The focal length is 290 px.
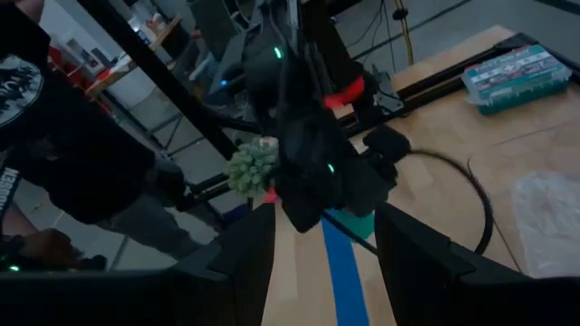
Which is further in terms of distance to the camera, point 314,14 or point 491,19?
point 491,19

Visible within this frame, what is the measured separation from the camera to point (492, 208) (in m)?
0.474

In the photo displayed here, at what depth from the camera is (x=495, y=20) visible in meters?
2.020

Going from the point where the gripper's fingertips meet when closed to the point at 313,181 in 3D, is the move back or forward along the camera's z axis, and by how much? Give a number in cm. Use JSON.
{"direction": "forward", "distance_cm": 14.7}

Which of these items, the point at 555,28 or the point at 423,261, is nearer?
the point at 423,261

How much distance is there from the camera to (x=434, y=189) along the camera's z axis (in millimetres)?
551

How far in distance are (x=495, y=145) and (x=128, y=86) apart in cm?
433.6

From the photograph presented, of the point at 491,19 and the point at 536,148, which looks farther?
the point at 491,19

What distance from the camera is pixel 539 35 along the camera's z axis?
1720 mm

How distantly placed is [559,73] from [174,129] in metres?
3.789

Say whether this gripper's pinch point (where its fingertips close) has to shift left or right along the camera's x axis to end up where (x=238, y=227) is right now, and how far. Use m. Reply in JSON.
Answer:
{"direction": "left", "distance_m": 0.026}

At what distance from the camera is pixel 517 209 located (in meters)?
0.454

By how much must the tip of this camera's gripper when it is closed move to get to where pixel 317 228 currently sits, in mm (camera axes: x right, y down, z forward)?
(44, 120, 519)

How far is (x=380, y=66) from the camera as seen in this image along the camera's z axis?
7.585 ft

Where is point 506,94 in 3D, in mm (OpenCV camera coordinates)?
(413, -135, 558)

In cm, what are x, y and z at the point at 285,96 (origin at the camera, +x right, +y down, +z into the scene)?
(-0.6, -6.4, 27.5)

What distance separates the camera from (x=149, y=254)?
2236mm

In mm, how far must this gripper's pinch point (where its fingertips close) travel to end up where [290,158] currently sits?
145

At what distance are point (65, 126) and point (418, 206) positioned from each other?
0.752m

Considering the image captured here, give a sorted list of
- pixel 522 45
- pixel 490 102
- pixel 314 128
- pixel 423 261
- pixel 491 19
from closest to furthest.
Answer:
pixel 423 261
pixel 314 128
pixel 490 102
pixel 522 45
pixel 491 19

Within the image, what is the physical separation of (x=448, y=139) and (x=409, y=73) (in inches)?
11.40

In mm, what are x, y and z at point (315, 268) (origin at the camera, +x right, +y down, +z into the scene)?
(45, 202, 564)

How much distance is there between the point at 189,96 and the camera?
673mm

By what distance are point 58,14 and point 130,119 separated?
2143 millimetres

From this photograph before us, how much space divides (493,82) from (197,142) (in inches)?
117.38

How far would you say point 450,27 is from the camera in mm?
2230

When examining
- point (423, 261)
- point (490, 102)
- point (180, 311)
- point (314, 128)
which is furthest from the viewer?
point (490, 102)
